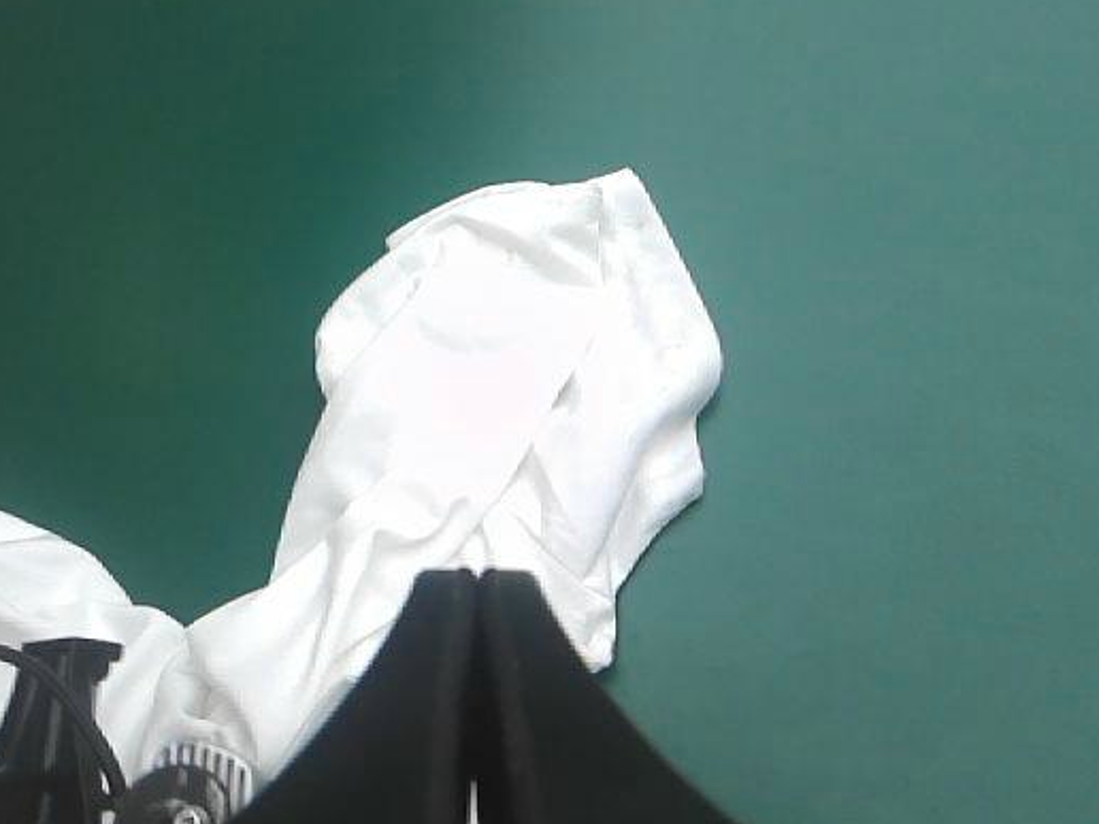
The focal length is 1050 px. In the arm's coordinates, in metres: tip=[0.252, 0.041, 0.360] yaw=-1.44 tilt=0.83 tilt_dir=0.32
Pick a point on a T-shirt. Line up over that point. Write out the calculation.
T-shirt: pixel (488, 397)
Where the gripper would land: (619, 803)
Gap right in the picture ~ -0.045 m
Gap up in the picture ~ 0.154 m
Picture right, in the arm's axes = (cos(yaw), sin(yaw)) = (cos(-1.44), sin(-1.44)) = (0.130, -0.991)
Picture up, in the arm's axes = (-sin(yaw), cos(yaw)) = (0.991, 0.130)
Move = gap right * picture right + gap up * picture up = -0.045 * (0.130, -0.991) + 0.154 * (0.991, 0.130) = (0.147, 0.065) m
New position = tip + move = (0.252, 0.041) + (0.147, 0.065) = (0.399, 0.106) m
Length of the move = sqrt(0.147**2 + 0.065**2) = 0.161 m
Already lined up (within 0.02 m)? 0.161 >= 0.02, so no
